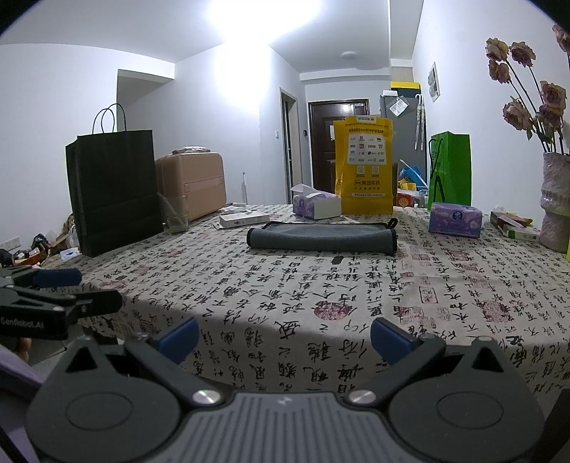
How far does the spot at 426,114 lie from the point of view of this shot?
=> 248.6 centimetres
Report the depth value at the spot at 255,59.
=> 264.1 centimetres
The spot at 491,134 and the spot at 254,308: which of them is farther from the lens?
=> The spot at 491,134
